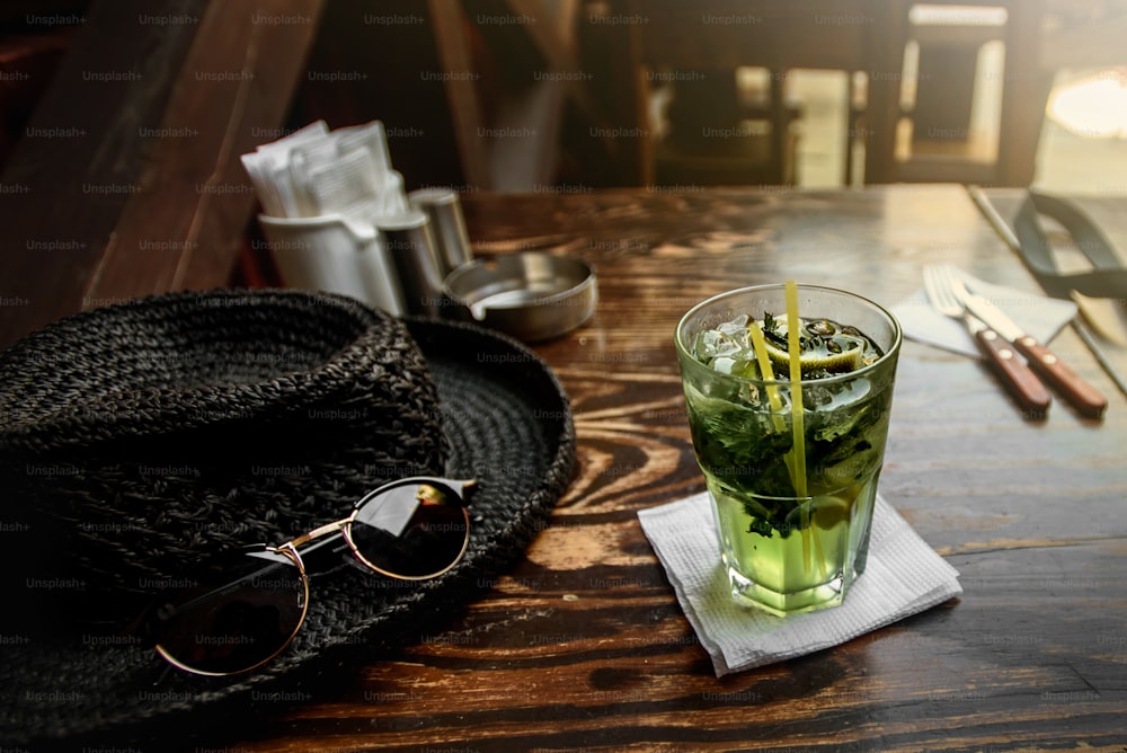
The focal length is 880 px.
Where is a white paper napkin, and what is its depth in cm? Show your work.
Position in the image: (796, 634)
Edges: (670, 579), (958, 593)
Apparent size = √((958 - 670)² + (593 - 579)²) = 288 px
Physical size ≈ 11.2 cm
Depth = focal length × physical size / apparent size = 880 × 11.2 / 288 = 34.2 cm
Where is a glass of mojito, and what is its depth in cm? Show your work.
Position in the image: (790, 434)
Edges: (786, 285), (795, 612)
Apparent size = √((795 - 786)² + (612 - 285)²) = 327 px
Physical size ≈ 11.8 cm
Depth = focal length × physical size / apparent size = 880 × 11.8 / 327 = 31.8 cm
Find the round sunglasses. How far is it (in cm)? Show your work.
Position in the image: (278, 576)
Edges: (157, 648), (472, 490)
Apparent size = √((472 - 157)² + (648 - 490)²) = 352 px
Physical size ≈ 13.8 cm
Depth = focal length × physical size / apparent size = 880 × 13.8 / 352 = 34.5 cm
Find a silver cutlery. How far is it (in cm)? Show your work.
Position in the image: (1036, 354)
Edges: (951, 276), (1102, 413)
Apparent size = √((1102 - 951)² + (413 - 276)²) = 204 px
Physical size ≈ 10.5 cm
Depth = focal length × physical size / apparent size = 880 × 10.5 / 204 = 45.3 cm
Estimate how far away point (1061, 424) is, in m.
0.425
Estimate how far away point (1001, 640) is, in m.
0.321
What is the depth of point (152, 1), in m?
0.594
